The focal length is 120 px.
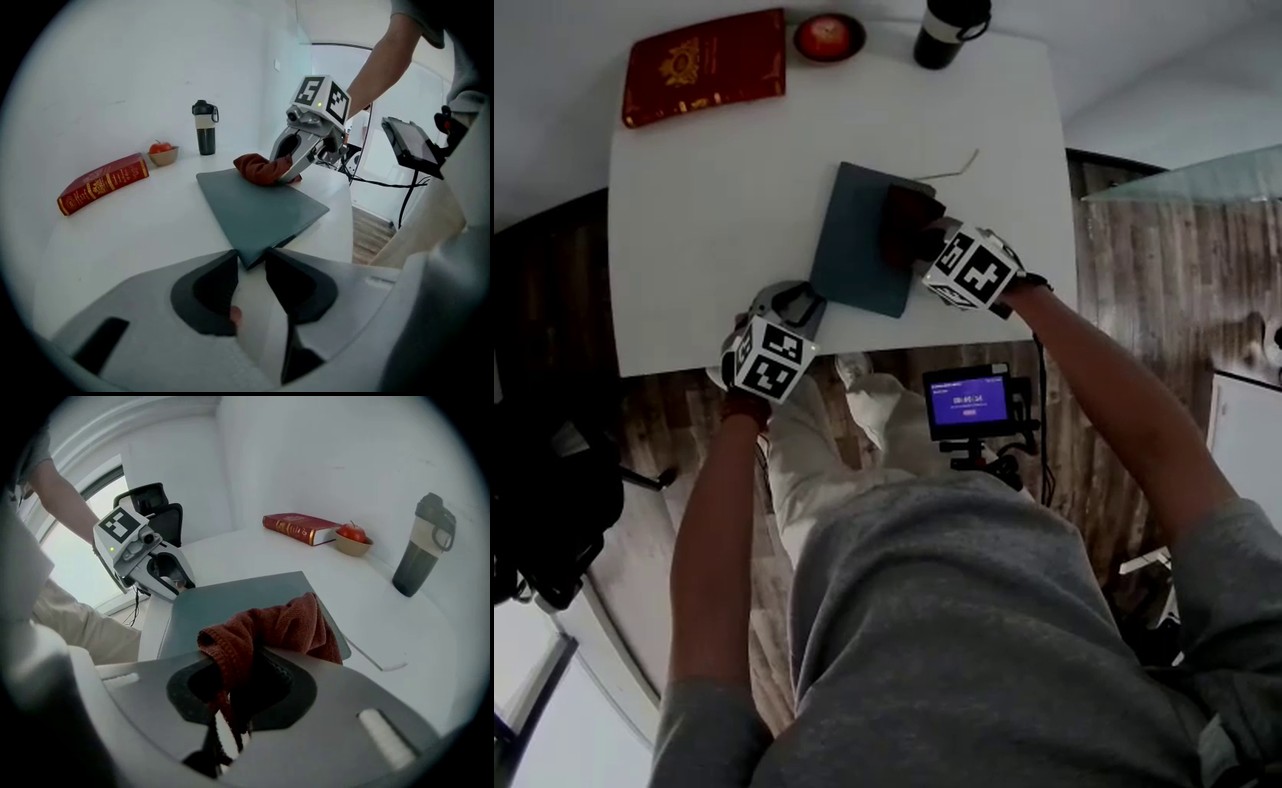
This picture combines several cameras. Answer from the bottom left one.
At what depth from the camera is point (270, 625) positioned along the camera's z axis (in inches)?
3.95

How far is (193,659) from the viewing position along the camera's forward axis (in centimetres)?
6.9

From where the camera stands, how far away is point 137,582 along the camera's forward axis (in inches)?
5.95

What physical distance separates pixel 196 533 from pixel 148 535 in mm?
1358

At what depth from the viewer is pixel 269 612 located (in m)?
0.107

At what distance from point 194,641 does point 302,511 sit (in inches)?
24.64

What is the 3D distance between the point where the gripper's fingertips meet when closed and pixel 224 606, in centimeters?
6.6

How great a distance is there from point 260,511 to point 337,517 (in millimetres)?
583

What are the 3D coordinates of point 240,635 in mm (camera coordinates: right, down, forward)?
(-4, 38, 90)

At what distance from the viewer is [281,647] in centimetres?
9.3

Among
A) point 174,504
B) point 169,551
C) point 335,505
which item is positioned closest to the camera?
point 169,551

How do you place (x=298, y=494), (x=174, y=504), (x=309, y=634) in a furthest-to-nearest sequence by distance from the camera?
(x=174, y=504) > (x=298, y=494) > (x=309, y=634)

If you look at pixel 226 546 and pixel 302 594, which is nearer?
pixel 302 594

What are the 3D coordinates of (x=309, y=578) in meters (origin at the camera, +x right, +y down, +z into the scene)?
(0.121, -0.019, 0.204)

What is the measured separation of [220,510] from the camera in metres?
1.222

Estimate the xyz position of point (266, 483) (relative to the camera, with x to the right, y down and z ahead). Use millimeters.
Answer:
(128, -637, 546)

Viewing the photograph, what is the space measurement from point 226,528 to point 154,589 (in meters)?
1.463

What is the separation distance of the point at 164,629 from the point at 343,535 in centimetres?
45.3

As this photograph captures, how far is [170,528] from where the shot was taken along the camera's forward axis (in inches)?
28.17

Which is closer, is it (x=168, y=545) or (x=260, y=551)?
(x=168, y=545)

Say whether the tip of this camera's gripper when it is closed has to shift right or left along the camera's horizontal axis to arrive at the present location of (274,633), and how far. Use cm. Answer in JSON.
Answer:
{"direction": "right", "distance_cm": 3.3}

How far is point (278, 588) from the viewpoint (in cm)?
17.2

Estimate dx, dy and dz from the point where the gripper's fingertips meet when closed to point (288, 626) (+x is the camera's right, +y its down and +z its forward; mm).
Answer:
(45, -19, -11)

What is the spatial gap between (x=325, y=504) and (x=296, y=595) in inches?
17.38

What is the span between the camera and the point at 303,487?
0.374 m

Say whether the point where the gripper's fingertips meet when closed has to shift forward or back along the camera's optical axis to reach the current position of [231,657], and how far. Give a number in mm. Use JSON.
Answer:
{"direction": "back", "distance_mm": 31}

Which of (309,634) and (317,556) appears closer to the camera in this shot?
(309,634)
